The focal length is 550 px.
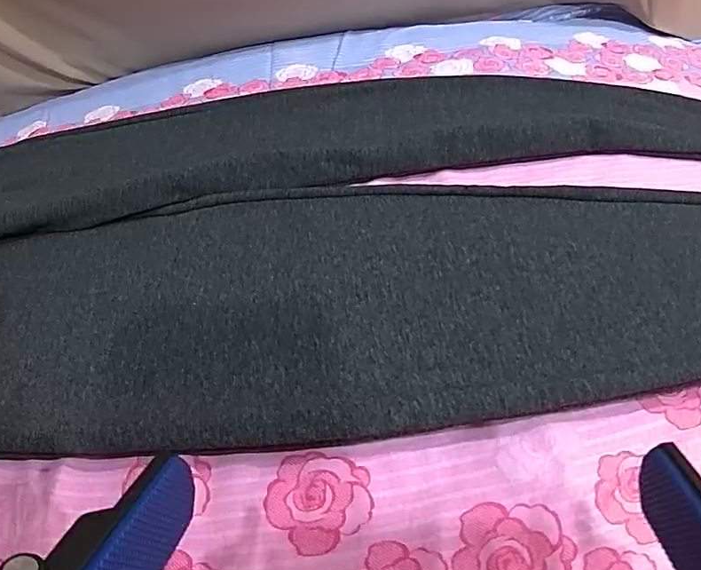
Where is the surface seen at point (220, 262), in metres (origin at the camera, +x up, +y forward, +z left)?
(0.012, 0.277, 0.067)

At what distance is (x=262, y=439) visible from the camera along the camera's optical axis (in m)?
0.196

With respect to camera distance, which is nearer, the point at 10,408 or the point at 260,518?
the point at 260,518

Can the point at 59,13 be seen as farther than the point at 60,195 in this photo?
Yes

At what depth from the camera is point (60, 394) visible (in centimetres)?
22.1

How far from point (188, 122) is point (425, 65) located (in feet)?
0.690

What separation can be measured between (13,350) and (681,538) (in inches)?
11.42

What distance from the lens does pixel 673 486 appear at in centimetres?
8.9

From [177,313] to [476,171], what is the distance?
0.634ft

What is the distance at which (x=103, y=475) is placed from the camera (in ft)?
0.631

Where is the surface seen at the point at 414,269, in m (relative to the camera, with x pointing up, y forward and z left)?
(0.007, 0.255, -0.030)

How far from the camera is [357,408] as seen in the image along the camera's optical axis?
20.2 cm

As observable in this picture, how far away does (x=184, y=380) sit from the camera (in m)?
0.221

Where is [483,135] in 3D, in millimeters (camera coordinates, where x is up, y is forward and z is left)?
(92, 319, -80)

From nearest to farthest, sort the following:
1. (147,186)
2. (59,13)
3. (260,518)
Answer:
(260,518) < (147,186) < (59,13)

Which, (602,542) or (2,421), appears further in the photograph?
(2,421)

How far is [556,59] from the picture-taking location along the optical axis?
44.5 centimetres

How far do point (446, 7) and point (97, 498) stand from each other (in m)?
0.537

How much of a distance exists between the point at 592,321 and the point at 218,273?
0.179 metres

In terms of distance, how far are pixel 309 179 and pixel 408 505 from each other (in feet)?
0.669

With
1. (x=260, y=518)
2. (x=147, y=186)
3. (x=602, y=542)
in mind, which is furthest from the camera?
(x=147, y=186)

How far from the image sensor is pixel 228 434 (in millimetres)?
199

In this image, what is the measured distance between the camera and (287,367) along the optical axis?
22.2 cm
